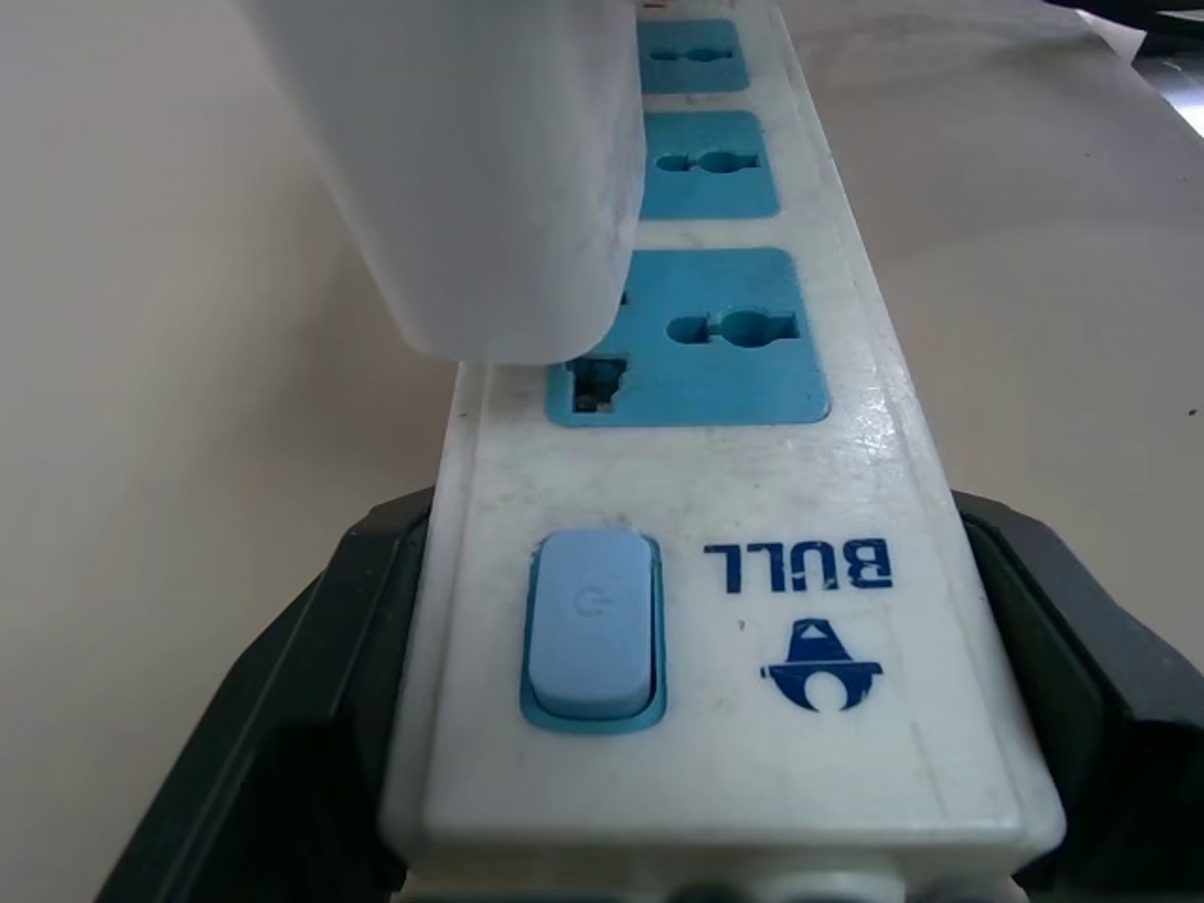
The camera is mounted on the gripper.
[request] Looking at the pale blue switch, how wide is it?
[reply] 1.1 centimetres
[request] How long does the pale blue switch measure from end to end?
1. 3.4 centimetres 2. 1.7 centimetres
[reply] 2.
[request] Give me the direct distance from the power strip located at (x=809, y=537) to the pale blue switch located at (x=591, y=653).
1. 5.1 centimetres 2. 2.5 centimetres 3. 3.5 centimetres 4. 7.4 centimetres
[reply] 2.
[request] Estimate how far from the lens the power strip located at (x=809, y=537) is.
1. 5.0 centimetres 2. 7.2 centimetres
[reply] 2.
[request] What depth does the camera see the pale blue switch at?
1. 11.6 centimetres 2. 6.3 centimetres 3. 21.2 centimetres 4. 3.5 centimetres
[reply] 2.
